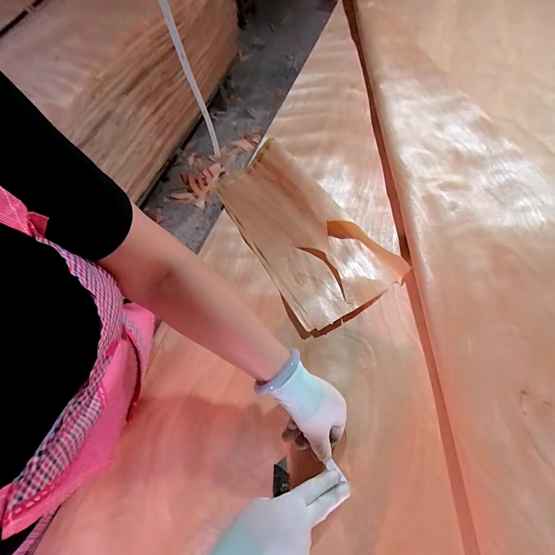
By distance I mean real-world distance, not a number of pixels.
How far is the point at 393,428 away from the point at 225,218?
0.487 meters

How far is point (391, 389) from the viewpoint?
0.467m

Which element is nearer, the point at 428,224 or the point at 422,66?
the point at 428,224

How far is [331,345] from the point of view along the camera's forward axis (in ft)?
1.678

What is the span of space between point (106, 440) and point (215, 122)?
2208 millimetres

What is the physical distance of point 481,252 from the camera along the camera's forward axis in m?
0.547

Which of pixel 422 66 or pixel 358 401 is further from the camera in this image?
pixel 422 66

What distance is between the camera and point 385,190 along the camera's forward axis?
2.127 ft

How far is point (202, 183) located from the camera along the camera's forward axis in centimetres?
181.6

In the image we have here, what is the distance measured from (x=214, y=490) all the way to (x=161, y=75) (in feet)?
4.860

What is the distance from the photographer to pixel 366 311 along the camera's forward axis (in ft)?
1.732

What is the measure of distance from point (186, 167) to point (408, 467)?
1870mm

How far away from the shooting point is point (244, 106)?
223.1 cm

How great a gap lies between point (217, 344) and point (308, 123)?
645mm

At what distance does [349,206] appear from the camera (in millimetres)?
631

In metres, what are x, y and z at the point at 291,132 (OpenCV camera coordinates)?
(0.035, -0.363, 0.774)

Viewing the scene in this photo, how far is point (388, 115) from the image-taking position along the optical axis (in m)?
0.723

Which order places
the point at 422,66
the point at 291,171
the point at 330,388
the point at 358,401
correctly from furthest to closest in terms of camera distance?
the point at 422,66
the point at 291,171
the point at 358,401
the point at 330,388

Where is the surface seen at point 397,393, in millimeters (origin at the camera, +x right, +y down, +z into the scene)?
(180, 175, 463)

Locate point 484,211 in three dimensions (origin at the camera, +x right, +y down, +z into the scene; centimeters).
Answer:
(40.4, -13.0, 60.3)

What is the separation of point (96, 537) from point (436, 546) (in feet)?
1.426

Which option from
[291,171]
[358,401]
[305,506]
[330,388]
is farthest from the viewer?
[291,171]

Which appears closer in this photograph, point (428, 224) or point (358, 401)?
point (358, 401)
